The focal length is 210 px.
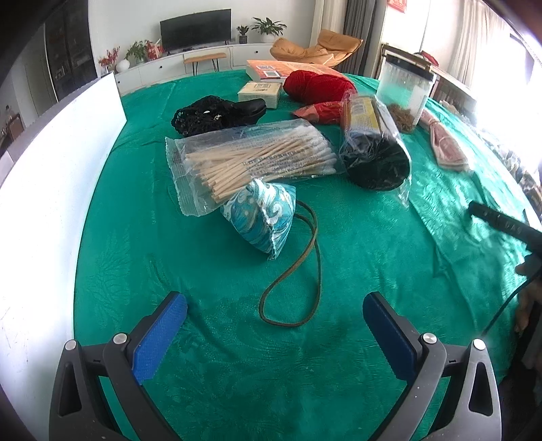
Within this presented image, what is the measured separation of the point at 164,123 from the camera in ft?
0.743

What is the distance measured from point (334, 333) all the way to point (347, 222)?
0.081 meters

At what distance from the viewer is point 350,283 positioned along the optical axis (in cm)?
12.2

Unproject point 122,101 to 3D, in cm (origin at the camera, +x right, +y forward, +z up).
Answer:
(-35.2, 31.4, 30.5)

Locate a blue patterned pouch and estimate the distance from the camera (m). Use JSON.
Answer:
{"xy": [263, 217], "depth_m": 0.105}

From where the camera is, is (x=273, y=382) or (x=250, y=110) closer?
(x=273, y=382)

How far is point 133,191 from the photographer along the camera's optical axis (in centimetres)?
15.5

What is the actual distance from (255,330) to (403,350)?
2.95 inches

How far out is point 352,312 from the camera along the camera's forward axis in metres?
0.111

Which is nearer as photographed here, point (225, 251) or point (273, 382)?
point (273, 382)

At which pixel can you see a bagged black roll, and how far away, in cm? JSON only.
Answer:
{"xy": [374, 149], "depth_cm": 13.6}

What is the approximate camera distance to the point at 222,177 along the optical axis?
0.433ft

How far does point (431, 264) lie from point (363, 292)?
7.1 centimetres

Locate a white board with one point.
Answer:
(51, 190)

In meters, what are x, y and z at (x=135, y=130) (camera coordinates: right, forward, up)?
(-0.197, 0.221, 0.144)

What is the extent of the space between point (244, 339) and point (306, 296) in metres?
0.043

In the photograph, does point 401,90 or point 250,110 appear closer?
point 250,110

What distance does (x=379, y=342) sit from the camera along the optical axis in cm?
8.1

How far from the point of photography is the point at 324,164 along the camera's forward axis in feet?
0.536

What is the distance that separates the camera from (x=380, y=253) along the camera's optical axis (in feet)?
0.441
